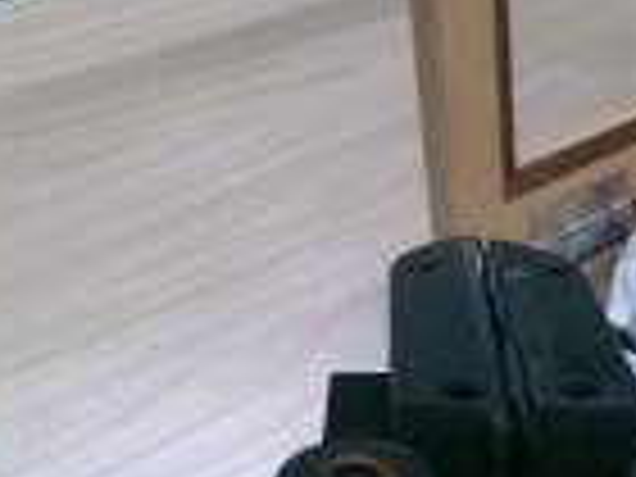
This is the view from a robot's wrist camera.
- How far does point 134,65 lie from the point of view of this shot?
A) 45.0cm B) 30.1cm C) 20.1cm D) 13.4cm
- A
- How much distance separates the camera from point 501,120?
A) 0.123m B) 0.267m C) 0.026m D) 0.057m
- B
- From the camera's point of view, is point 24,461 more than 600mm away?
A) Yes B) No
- B
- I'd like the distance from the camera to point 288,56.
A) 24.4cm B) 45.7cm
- B
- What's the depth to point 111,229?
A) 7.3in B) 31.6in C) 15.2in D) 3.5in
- C
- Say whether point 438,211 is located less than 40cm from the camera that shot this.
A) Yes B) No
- A
